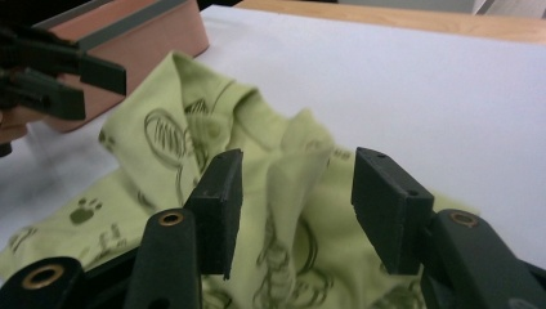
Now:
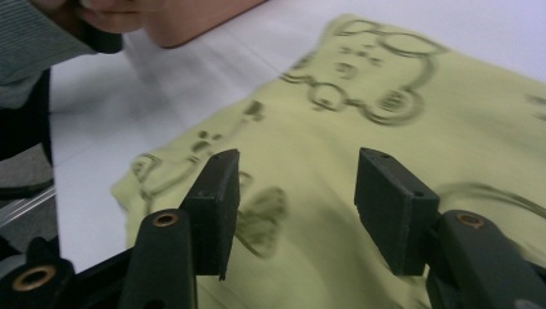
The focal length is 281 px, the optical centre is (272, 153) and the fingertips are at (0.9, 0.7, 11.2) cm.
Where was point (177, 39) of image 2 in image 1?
[71, 124]
